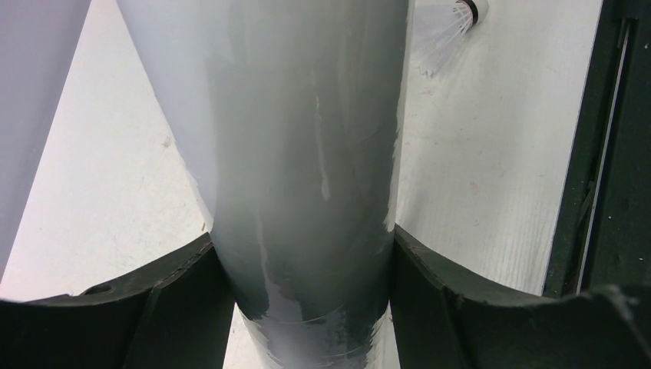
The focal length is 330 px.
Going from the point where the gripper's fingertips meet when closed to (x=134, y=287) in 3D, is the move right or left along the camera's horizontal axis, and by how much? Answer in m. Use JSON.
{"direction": "left", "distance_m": 0.038}

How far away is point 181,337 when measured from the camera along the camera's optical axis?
85 millimetres

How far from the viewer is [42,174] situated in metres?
0.523

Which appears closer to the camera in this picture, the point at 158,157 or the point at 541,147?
the point at 541,147

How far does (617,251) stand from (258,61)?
1.036ft

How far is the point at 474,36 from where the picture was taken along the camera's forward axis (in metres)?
0.318

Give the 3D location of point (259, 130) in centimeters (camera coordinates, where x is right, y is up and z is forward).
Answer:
(-1.4, 1.3, 7.5)

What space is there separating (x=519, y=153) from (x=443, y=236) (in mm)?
98

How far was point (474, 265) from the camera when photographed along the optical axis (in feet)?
0.952

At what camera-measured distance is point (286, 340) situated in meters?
0.117

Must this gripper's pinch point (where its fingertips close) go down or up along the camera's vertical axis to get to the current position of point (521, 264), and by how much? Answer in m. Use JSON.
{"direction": "down", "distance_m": 0.047}

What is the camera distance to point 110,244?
449 mm

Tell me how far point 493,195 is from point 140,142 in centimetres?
44.4

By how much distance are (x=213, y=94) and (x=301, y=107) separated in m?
0.019

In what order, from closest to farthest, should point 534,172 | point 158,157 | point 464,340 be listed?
point 464,340 → point 534,172 → point 158,157

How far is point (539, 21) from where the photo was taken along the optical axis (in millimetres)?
300

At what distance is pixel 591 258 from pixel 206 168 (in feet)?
1.006

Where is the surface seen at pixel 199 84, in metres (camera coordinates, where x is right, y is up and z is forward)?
(-0.027, 0.023, 0.072)

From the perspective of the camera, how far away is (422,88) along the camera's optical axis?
0.329 meters

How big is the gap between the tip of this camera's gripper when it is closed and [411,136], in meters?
0.211

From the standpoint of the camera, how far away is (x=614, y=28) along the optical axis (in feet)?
0.914

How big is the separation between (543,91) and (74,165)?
61.3 cm

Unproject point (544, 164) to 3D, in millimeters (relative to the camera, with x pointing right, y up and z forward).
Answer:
(190, 21, 282)

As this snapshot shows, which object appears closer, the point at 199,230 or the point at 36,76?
the point at 199,230

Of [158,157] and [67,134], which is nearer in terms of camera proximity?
[158,157]

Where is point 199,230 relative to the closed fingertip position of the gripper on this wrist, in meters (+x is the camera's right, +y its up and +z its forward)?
(-0.146, -0.033, 0.252)

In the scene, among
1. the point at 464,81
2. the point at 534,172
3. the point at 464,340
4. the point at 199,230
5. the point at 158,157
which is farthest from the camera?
the point at 158,157
